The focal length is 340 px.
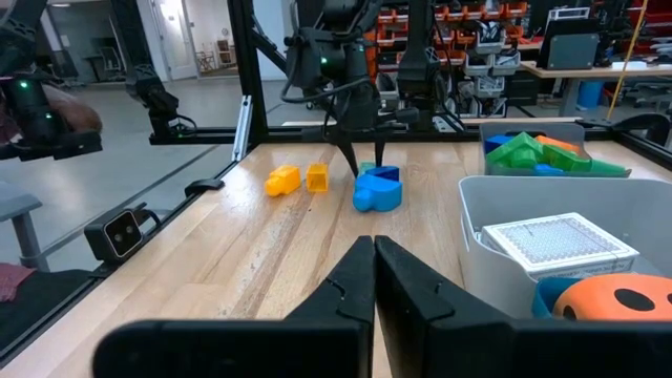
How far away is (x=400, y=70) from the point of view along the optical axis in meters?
0.660

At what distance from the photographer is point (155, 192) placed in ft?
8.475

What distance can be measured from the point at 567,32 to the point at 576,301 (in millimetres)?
2404

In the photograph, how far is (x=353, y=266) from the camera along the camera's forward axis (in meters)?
0.081

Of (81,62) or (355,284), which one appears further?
(81,62)

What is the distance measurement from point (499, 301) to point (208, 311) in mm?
252

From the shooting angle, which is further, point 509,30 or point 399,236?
point 509,30

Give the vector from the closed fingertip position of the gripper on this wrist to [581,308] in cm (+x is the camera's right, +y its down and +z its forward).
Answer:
(13.6, 5.2, 9.4)

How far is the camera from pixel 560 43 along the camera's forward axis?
6.595 ft

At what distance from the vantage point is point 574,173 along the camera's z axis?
1.223 ft

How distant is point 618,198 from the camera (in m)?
0.337

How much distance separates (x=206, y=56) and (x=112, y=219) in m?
4.992

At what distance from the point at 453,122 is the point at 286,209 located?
1.447ft

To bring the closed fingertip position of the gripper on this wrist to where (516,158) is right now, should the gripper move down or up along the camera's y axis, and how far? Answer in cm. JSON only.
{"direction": "up", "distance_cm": 5.7}

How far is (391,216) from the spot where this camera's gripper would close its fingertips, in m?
0.350

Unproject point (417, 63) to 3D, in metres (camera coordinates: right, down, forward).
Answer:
(0.150, -0.238, 0.640)

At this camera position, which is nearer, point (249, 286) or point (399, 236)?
point (249, 286)

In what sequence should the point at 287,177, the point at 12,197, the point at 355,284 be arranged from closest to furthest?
the point at 355,284, the point at 287,177, the point at 12,197

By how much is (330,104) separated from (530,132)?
1.011ft

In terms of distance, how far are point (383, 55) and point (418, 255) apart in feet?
7.600

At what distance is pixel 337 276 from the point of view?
7.5cm

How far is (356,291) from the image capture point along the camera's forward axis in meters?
0.068

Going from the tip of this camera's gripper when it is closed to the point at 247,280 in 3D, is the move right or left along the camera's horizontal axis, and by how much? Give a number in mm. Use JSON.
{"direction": "left", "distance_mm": 104}

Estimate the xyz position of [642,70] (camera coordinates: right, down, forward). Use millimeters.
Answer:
(1724, -677, 1916)

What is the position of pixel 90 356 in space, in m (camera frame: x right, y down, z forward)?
(-0.204, 0.137, 0.278)

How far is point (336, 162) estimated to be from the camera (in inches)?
25.40

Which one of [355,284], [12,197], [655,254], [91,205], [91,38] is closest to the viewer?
[355,284]
